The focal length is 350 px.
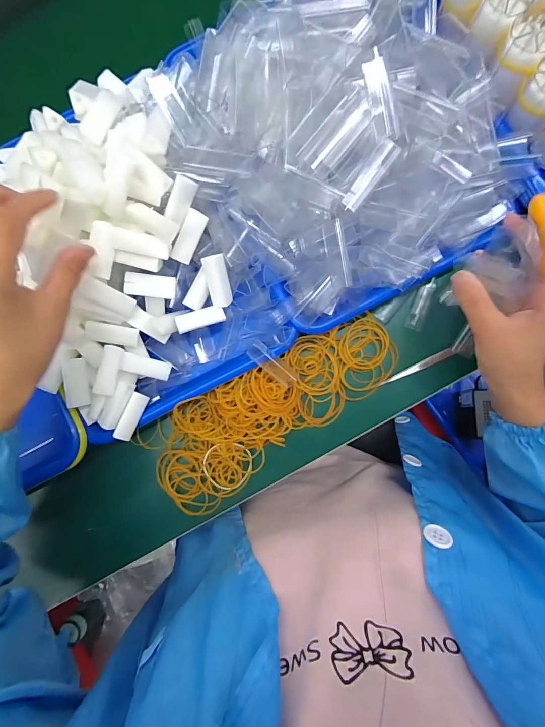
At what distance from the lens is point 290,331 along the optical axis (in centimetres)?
34.2

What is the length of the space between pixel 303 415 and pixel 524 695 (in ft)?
0.773

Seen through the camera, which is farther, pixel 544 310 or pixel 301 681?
pixel 544 310

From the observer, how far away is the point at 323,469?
0.428 m

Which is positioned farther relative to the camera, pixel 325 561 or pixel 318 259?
pixel 318 259

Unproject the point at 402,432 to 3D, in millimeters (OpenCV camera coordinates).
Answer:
(173, 91, 460)

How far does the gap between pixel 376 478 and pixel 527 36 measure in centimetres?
41.1

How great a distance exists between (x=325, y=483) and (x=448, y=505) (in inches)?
4.95

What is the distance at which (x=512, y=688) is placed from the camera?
16.6 cm

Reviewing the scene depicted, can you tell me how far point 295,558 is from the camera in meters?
0.260

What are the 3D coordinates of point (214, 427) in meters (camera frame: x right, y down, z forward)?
(-0.059, 0.065, 0.353)

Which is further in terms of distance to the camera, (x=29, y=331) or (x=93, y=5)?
(x=93, y=5)

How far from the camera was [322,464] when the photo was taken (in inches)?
17.60

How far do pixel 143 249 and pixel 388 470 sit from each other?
0.329 metres

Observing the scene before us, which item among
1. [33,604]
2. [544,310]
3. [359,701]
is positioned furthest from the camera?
[33,604]

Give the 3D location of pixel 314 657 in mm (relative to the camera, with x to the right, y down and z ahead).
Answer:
(24, 168, 198)

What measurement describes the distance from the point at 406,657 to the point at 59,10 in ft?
6.110

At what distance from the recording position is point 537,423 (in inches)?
11.57

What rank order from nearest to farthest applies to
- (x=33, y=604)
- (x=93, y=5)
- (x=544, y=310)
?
1. (x=544, y=310)
2. (x=33, y=604)
3. (x=93, y=5)

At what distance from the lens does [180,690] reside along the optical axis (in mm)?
207

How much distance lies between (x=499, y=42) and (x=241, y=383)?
0.374 m

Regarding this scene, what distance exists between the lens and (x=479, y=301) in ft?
0.917

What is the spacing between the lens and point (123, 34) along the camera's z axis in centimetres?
133.0
